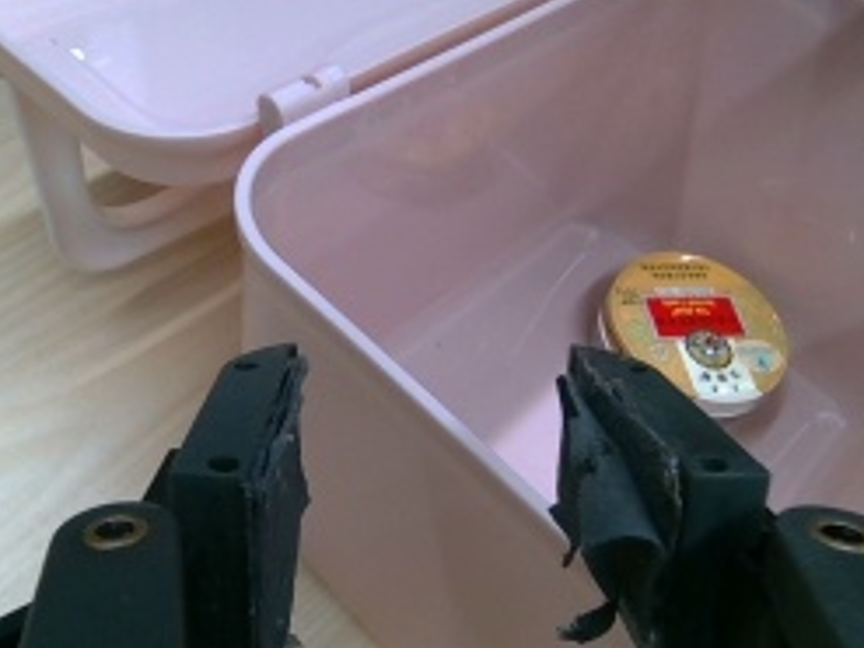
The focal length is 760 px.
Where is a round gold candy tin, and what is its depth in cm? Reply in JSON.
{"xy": [687, 316], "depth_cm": 28.7}
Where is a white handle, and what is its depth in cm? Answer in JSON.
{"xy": [106, 236], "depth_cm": 25.7}
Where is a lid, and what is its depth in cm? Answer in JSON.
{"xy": [145, 40], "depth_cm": 22.4}
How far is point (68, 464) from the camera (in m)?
0.24
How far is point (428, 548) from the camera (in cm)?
16.2
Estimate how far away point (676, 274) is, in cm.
29.7
